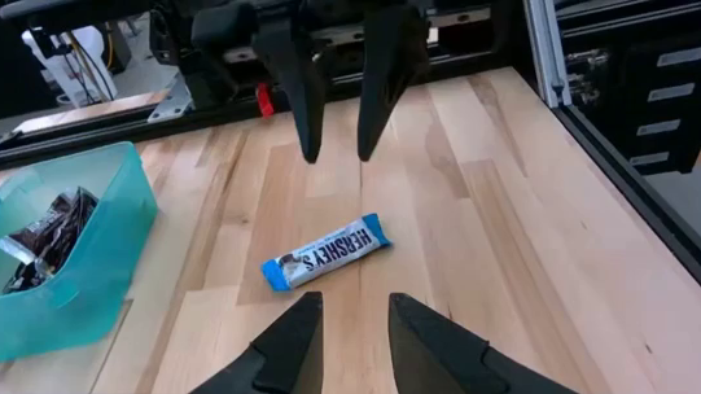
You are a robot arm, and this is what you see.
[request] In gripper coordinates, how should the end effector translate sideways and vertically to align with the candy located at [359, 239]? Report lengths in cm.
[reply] 1.8 right, then 4.7 down
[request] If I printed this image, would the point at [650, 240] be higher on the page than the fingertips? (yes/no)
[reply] Yes
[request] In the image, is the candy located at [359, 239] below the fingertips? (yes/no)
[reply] No
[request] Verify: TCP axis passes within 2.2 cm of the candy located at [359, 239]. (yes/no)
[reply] No
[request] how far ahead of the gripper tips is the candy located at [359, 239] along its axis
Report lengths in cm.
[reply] 18.2
